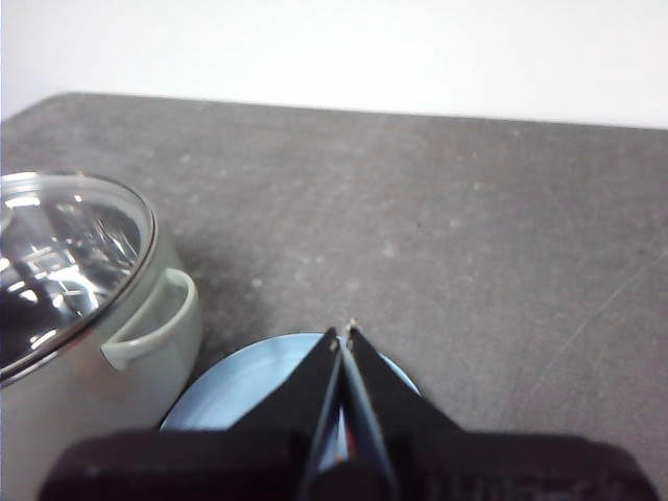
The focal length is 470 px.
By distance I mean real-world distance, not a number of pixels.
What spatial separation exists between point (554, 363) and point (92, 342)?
1.121 ft

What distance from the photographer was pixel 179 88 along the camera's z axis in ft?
2.884

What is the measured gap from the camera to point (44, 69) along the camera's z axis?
3.093ft

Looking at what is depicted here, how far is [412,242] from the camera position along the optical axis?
1.696ft

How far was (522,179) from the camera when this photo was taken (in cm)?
59.0

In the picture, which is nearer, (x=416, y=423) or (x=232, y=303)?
(x=416, y=423)

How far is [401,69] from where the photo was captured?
72.7 cm

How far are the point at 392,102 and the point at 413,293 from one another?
41.6 cm

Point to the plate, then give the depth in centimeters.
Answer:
(246, 381), 38.9 centimeters

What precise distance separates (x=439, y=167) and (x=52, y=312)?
471 millimetres

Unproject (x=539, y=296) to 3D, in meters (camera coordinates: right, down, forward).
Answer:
(0.184, 0.045, 0.442)

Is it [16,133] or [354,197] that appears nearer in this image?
[354,197]

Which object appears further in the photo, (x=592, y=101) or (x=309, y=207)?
(x=592, y=101)

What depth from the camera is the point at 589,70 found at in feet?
2.112

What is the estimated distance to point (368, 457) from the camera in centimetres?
8.9

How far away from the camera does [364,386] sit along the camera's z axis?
0.094 m

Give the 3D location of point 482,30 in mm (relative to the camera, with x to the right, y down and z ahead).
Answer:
(194, -303, 656)
